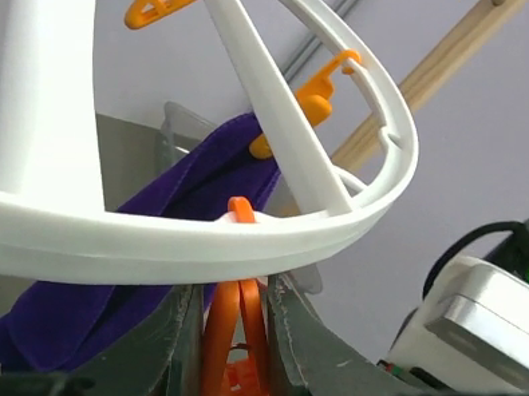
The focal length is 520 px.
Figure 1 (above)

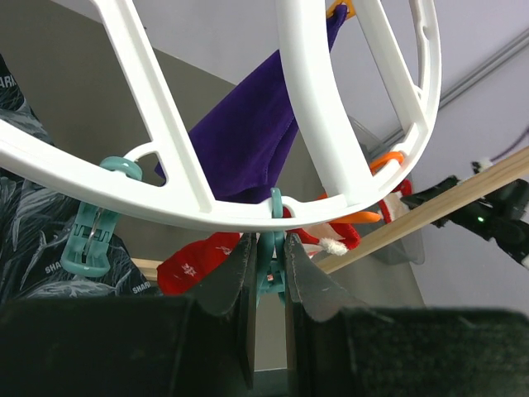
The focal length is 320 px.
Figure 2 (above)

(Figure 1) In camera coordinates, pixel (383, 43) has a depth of 1.142 metres.
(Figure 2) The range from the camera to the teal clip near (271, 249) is 0.134 metres.
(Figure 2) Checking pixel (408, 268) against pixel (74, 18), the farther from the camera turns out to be pixel (408, 268).
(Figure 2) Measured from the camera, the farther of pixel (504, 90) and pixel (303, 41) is pixel (504, 90).
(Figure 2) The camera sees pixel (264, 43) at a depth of 0.816 metres.
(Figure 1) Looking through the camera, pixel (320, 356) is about 0.086 metres away.
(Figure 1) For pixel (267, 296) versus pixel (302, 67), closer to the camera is pixel (267, 296).
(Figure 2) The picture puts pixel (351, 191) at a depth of 0.157 metres.
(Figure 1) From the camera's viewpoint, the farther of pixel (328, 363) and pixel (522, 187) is pixel (522, 187).
